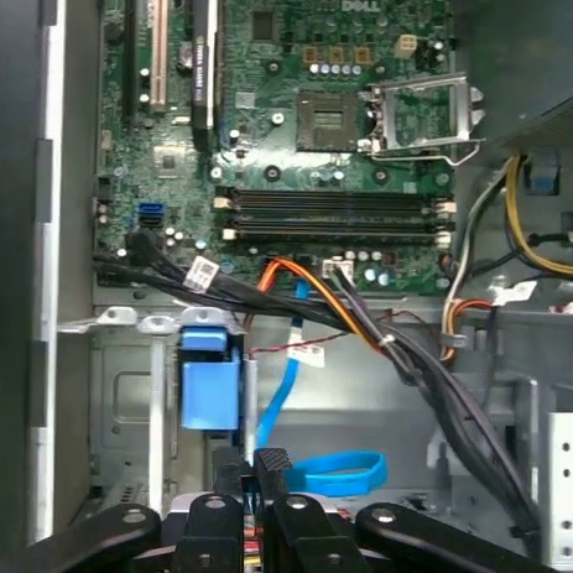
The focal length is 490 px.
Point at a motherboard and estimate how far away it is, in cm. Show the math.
Position in the image: (272, 115)
Opposite edges: (100, 125), (458, 139)
Apparent size = √((458 − 100)² + (139 − 125)²) = 358 px
Real size ≈ 23.9 cm
Distance from the camera = focal length × real size / apparent size = 490 × 23.9 / 358 = 32.7 cm
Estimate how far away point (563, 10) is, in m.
0.24
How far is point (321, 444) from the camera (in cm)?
35.0
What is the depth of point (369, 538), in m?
0.11
